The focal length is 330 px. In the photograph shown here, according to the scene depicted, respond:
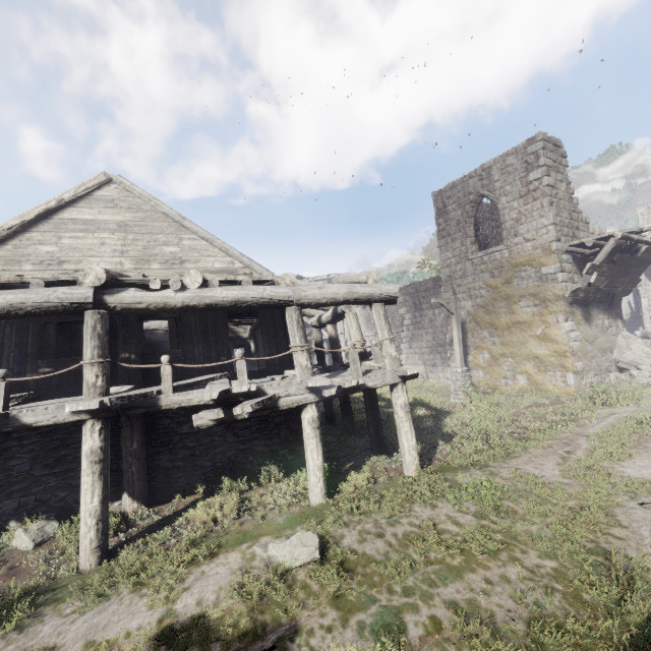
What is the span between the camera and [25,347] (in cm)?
792

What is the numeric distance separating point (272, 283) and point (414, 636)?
7.17 meters

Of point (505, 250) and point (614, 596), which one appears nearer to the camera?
point (614, 596)

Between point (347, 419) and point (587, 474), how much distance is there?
7.45m

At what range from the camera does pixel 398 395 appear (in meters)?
8.31

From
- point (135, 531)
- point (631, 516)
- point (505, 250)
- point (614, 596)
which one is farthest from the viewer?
point (505, 250)

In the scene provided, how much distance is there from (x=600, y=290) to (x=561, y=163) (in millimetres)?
5992

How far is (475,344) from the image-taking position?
1709 cm

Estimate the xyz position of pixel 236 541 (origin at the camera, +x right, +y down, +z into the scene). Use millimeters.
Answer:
(-1608, 3904, 5879)

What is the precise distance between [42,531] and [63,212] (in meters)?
7.78

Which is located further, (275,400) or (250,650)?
(275,400)

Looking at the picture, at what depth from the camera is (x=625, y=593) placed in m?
3.91

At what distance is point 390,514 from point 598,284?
14177 millimetres

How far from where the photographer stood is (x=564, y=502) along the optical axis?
5.92m

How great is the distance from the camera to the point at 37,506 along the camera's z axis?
24.2ft

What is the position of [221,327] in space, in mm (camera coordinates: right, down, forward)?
(-3033, 44, 9469)

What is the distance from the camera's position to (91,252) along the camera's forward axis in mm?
8930

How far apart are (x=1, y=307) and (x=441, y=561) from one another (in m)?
8.76

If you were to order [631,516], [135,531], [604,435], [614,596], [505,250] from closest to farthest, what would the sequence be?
[614,596]
[631,516]
[135,531]
[604,435]
[505,250]

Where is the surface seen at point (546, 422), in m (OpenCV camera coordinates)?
(7.42, 3.26, 10.92)

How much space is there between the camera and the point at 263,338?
32.3 ft

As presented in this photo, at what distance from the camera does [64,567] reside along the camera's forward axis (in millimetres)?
5605

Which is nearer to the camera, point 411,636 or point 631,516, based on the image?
point 411,636
